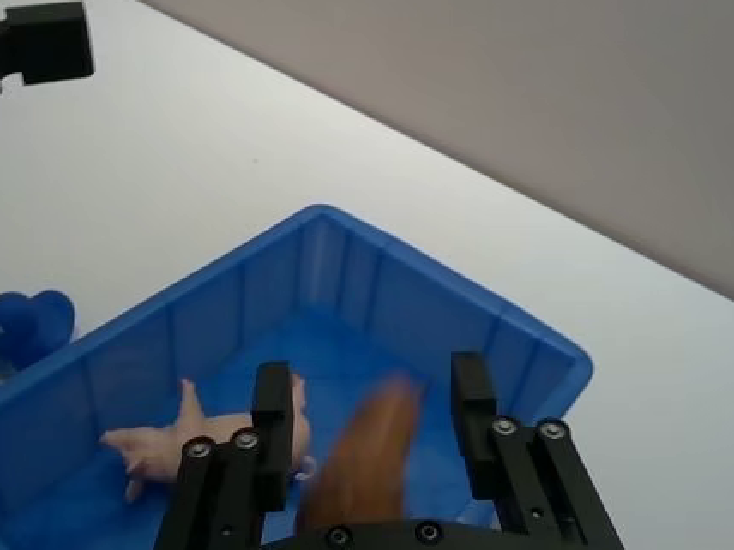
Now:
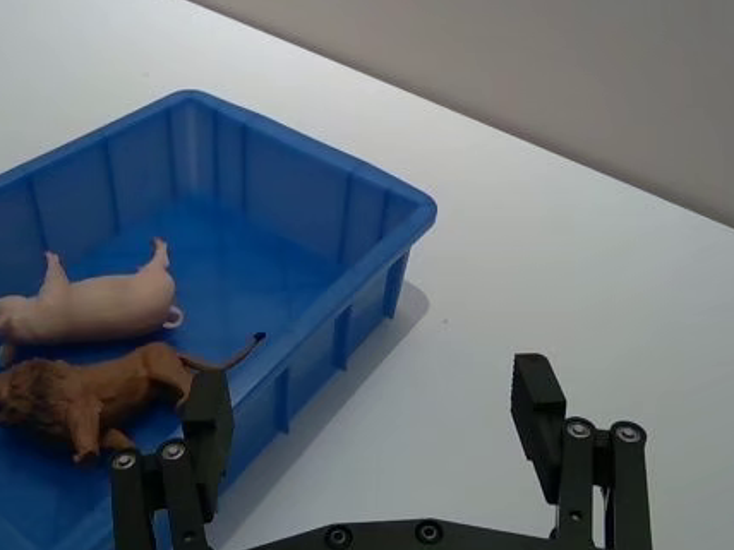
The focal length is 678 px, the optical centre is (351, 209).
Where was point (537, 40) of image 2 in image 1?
[674, 158]
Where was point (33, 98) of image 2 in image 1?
[150, 184]
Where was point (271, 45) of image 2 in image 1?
[382, 135]
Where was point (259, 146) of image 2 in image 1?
[395, 272]
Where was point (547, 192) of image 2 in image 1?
[681, 324]
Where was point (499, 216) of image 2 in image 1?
[633, 350]
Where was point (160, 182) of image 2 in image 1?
[285, 297]
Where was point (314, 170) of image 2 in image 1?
[455, 306]
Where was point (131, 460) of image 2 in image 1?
on the gripper
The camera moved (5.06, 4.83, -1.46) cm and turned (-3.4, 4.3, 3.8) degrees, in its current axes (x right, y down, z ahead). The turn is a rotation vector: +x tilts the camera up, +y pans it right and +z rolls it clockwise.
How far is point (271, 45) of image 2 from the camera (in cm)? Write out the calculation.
In image 1: (382, 135)
Lens distortion: small
With the camera's turn undone = (382, 135) rotated by (3.4, -4.3, -3.8) degrees = (325, 94)
Disparity in x = 325 - 271 = 54 px
Pixels from centre = 325 - 351 = -26 px
Depth = (focal length * move right - pixels from centre * move ahead) / disparity = (678 * 5.06 - (-26) * (-1.46)) / 54 = (3430.68 - 37.96) / 54 = 3392.72 / 54 = 62.8 cm
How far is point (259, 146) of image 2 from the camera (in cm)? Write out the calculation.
In image 1: (395, 272)
Lens distortion: small
With the camera's turn undone = (395, 272) rotated by (3.4, -4.3, -3.8) degrees = (347, 230)
Disparity in x = 347 - 259 = 88 px
Pixels from centre = 347 - 351 = -4 px
Depth = (focal length * move right - pixels from centre * move ahead) / disparity = (678 * 5.06 - (-4) * (-1.46)) / 88 = (3430.68 - 5.84) / 88 = 3424.84 / 88 = 38.9 cm
